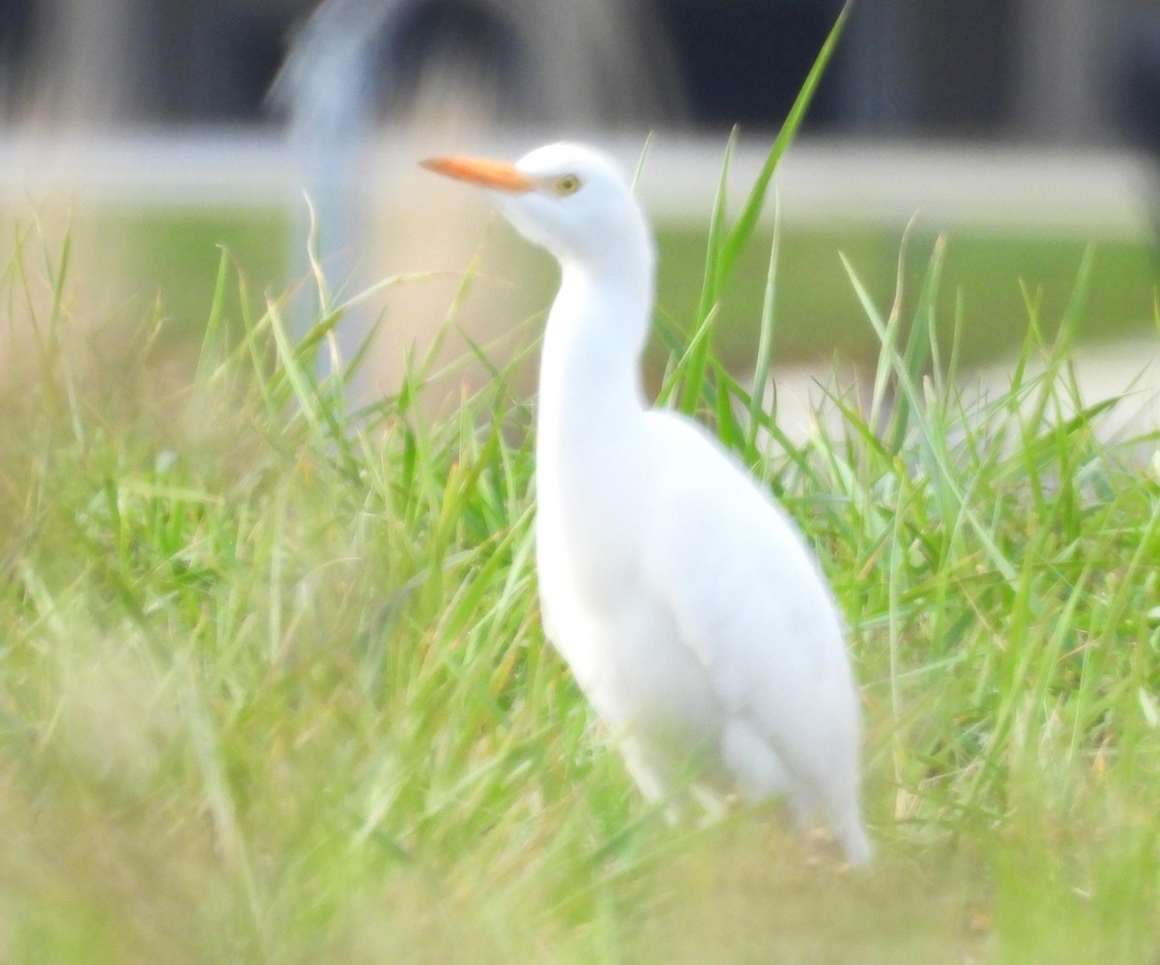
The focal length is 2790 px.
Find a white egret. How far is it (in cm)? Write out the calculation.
Location: (666, 539)
Edge pixels: (521, 161), (852, 858)
Size in pixels = sqrt((852 - 521)^2 + (858 - 161)^2) = 772 px
Actual size ≈ 38.0 cm
Distance = focal length * actual size / size in pixels = 2790 * 38.0 / 772 = 137.3 cm
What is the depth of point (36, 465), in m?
1.375
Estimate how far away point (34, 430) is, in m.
1.412
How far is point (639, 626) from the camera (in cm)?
137.5
